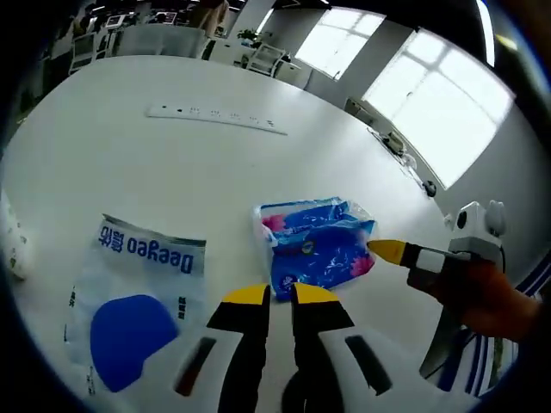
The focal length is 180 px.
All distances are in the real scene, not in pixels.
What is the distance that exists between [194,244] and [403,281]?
1.134 ft

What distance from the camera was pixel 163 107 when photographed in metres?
0.24

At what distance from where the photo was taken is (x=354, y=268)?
185mm

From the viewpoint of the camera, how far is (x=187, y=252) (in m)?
0.12

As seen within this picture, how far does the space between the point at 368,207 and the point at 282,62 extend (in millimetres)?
3129

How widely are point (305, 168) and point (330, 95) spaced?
9.869 ft

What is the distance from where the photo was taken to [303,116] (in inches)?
20.37

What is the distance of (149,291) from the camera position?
0.10 meters

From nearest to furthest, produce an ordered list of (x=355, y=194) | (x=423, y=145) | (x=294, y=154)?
(x=294, y=154) < (x=355, y=194) < (x=423, y=145)

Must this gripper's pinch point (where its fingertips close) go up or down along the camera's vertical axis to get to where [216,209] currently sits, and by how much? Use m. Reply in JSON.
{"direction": "up", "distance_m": 0.046}

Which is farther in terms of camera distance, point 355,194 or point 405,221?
point 405,221

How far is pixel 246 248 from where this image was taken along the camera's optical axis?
173mm

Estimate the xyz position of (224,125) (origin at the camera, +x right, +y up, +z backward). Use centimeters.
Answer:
(-9.9, 14.0, -28.6)

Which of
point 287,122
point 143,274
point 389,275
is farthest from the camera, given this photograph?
point 287,122

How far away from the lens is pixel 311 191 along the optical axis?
0.28 m

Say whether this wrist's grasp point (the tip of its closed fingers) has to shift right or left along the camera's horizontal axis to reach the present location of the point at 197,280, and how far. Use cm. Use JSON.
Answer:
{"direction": "left", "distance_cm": 6.1}

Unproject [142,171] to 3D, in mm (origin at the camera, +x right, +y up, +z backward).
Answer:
(-156, 38, -159)

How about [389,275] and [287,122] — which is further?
[287,122]

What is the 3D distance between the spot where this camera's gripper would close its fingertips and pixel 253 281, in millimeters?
43

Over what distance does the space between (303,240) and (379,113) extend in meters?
2.64

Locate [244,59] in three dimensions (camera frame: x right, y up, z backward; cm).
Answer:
(-61.4, 248.0, -232.5)

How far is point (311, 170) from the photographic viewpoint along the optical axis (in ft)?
1.06

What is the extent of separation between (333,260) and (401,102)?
267.3cm

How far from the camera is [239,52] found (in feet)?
7.17

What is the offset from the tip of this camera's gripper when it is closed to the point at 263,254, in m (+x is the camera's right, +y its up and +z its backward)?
(-0.014, 0.004, -0.044)

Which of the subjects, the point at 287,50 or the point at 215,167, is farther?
the point at 287,50

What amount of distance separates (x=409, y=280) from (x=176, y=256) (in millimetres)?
245
